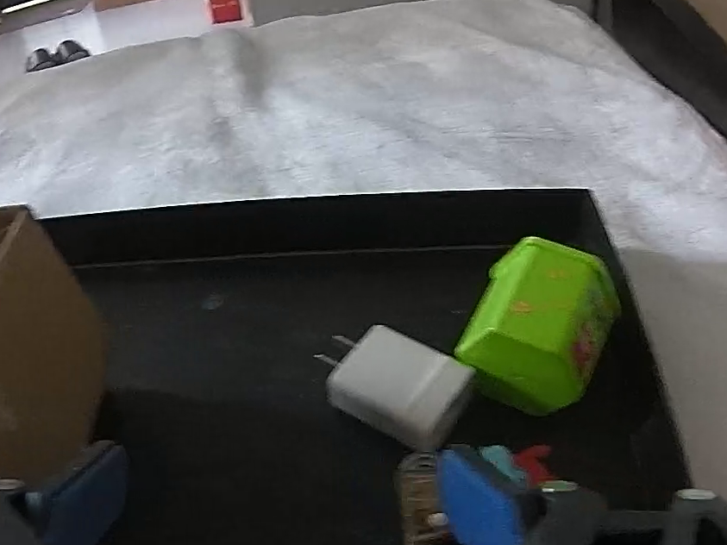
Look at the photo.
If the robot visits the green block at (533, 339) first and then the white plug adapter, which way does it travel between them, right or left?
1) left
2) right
1)
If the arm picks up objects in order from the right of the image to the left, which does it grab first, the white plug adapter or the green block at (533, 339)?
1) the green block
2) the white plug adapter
1)
